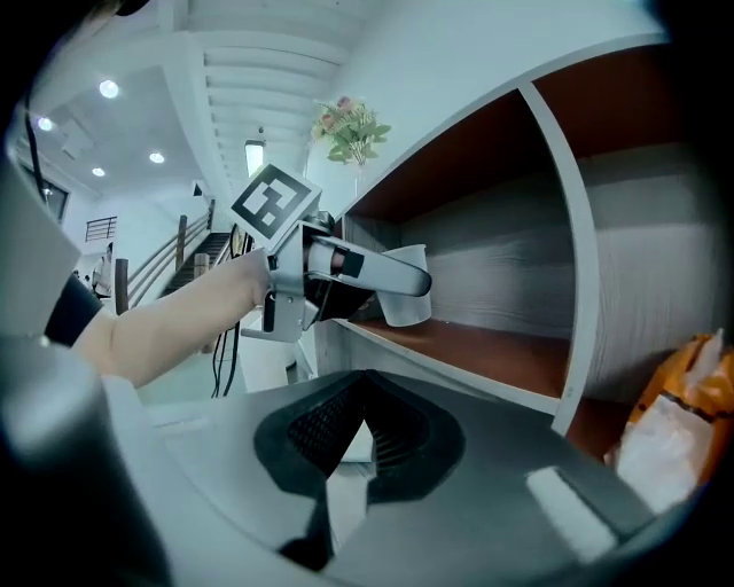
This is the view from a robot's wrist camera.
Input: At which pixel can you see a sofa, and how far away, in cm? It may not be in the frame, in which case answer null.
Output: null
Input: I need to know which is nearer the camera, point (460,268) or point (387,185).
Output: point (387,185)
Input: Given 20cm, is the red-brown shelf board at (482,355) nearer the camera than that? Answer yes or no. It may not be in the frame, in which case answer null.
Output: Yes
